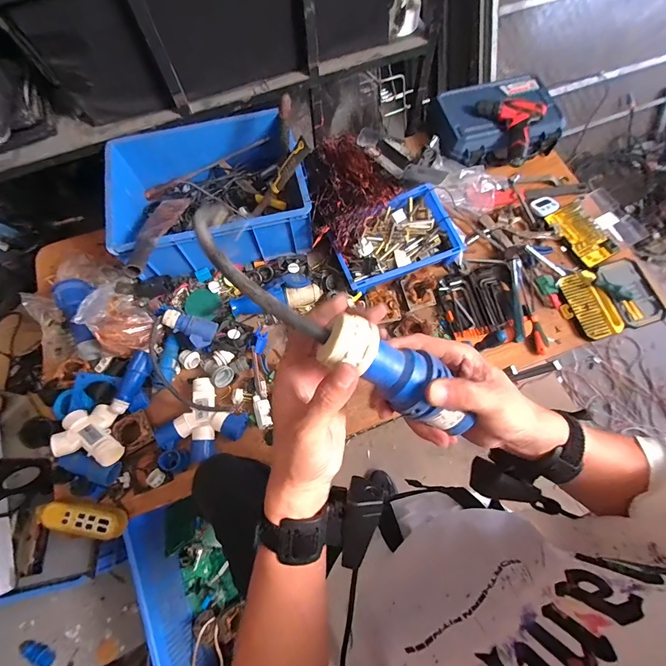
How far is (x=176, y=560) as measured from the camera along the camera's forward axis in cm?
122.7

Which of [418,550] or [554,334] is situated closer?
[418,550]

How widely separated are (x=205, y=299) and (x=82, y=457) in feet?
1.473

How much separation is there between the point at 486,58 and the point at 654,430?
6.166 ft

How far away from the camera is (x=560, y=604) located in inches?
9.33

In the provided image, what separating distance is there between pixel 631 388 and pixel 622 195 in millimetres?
1210

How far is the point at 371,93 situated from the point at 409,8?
0.399 meters

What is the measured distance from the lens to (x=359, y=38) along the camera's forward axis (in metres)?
1.002

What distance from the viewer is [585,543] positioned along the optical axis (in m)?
0.339

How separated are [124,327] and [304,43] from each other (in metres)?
0.850

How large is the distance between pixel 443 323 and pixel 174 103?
0.916 m

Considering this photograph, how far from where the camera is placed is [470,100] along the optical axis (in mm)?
1075

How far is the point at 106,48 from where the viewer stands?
796mm

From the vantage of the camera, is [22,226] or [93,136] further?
[22,226]

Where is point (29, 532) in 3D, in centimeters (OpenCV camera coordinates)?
(-90.1, 59.2, 104.0)

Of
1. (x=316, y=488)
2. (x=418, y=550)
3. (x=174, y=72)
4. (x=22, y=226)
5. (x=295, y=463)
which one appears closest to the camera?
(x=295, y=463)

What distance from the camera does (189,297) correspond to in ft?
3.070

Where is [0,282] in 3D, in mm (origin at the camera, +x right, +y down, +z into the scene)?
(-1271, -191, 1337)

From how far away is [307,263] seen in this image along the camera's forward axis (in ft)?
3.183

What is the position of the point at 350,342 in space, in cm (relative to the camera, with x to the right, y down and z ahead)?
(1.1, 0.6, 22.3)

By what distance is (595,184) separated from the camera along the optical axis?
6.977 ft

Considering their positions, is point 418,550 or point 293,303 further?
point 293,303

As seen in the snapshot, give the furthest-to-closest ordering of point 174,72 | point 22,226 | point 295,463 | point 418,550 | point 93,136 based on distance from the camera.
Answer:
point 22,226 > point 93,136 > point 174,72 > point 418,550 > point 295,463
